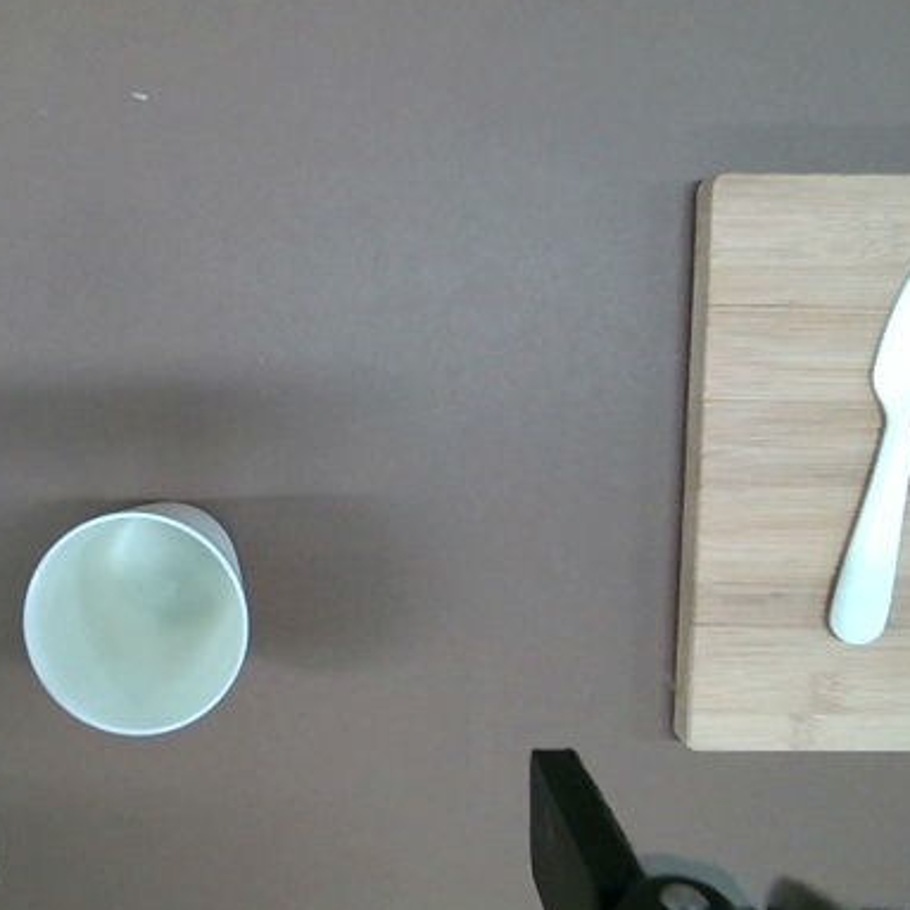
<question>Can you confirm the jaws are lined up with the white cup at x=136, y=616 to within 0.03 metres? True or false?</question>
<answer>false</answer>
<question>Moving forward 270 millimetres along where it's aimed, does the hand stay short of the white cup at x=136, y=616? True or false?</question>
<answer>false</answer>
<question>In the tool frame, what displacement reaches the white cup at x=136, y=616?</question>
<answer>left: 0.063 metres; down: 0.042 metres; forward: 0.214 metres</answer>
